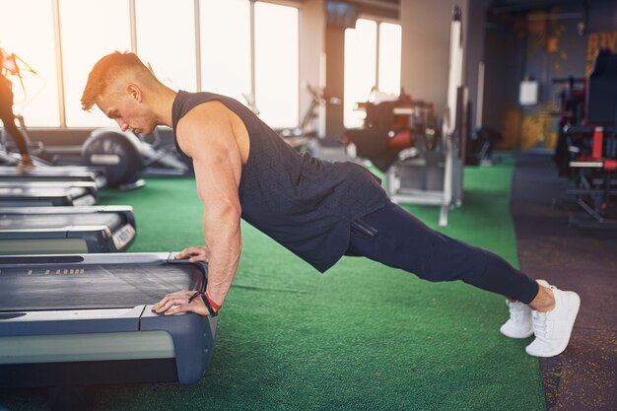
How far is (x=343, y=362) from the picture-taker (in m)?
1.75

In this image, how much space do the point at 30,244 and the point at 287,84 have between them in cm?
786

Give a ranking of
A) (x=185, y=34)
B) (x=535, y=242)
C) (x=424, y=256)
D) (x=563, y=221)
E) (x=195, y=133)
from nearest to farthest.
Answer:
(x=195, y=133) → (x=424, y=256) → (x=535, y=242) → (x=563, y=221) → (x=185, y=34)

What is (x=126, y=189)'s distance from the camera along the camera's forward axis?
539cm

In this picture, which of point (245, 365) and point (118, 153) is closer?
point (245, 365)

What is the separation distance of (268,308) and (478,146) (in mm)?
7056

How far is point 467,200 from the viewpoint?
502 centimetres

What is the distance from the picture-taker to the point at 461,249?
1.51 m

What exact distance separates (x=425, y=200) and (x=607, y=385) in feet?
9.06

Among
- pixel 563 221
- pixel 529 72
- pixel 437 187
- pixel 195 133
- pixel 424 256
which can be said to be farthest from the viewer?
pixel 529 72

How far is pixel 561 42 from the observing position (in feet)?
36.3

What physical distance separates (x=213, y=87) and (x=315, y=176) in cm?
723

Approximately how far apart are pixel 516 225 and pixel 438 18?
212cm

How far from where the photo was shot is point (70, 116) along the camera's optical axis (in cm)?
750

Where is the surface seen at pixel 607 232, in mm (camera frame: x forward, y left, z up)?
(3633, -2099, -187)

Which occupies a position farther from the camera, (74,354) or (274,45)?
(274,45)

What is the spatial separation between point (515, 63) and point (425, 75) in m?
7.87

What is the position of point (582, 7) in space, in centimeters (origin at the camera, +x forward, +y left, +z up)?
(956, -507, 366)

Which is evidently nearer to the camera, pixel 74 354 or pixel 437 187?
pixel 74 354

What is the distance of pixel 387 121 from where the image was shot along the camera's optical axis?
4066 mm

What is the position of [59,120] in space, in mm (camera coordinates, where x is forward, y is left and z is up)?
(7422, 3568, 1215)

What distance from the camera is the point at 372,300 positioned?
2328 mm

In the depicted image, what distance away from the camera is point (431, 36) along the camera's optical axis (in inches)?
191
